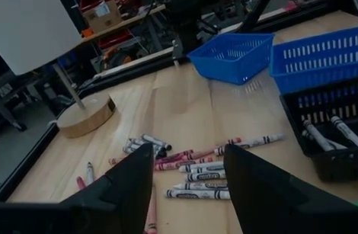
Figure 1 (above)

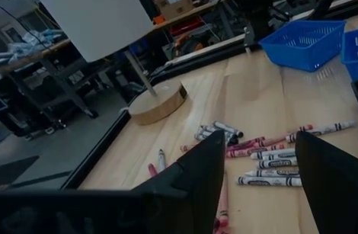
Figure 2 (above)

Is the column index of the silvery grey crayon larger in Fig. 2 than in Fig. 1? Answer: yes
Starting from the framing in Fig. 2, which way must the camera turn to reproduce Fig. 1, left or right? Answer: right
